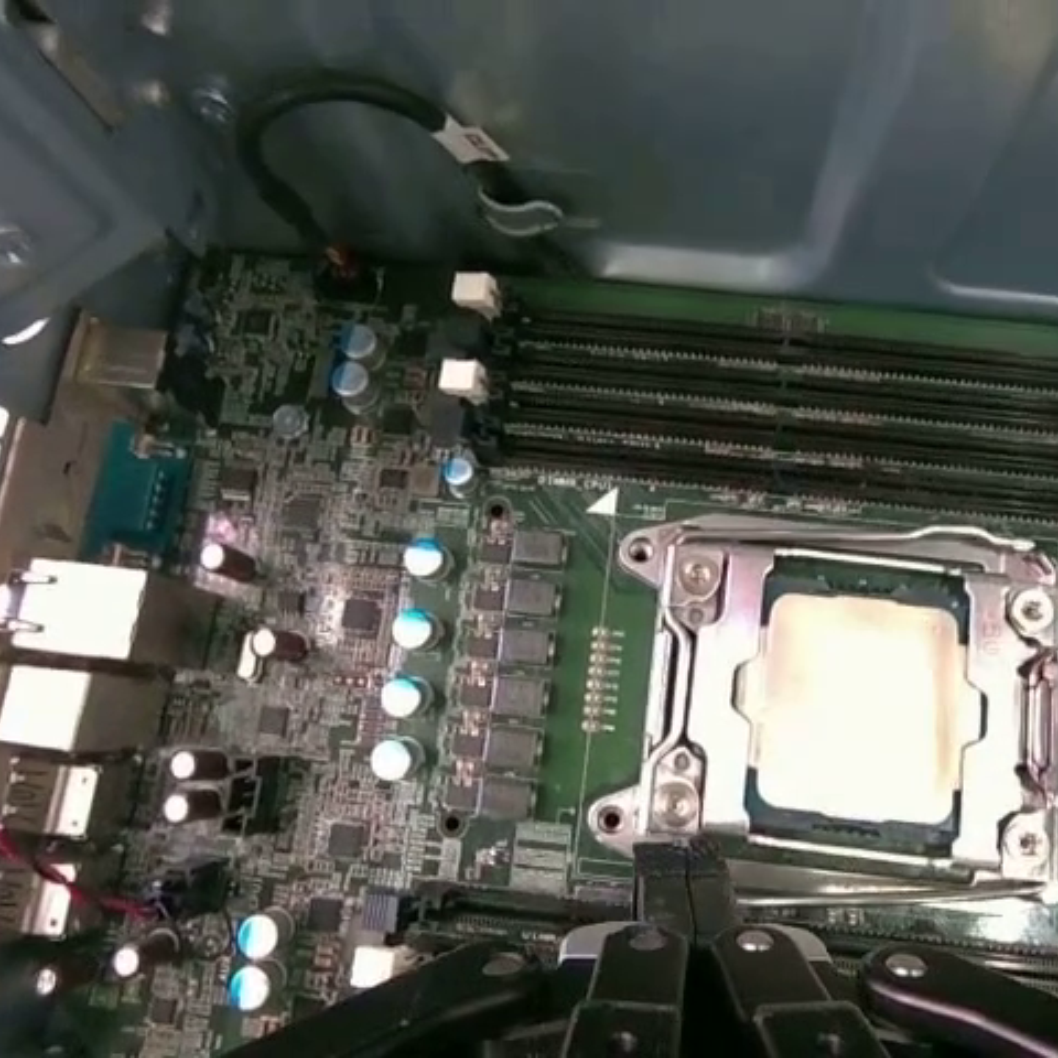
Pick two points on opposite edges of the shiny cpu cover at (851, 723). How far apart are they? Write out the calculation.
Real span ≈ 7.5 cm
Opposite edges: (841, 905), (863, 531)
Span in pixels = sqrt((863 - 841)^2 + (905 - 531)^2) = 375 px
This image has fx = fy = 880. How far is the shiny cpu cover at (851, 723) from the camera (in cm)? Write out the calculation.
Depth = focal length * real span / span in pixels = 880 * 7.5 / 375 = 17.6 cm
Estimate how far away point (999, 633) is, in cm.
17.7
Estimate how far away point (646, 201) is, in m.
0.179
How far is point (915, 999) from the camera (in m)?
0.099
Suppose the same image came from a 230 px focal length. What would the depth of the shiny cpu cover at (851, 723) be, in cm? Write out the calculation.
Depth = focal length * real span / span in pixels = 230 * 7.5 / 375 = 4.6 cm
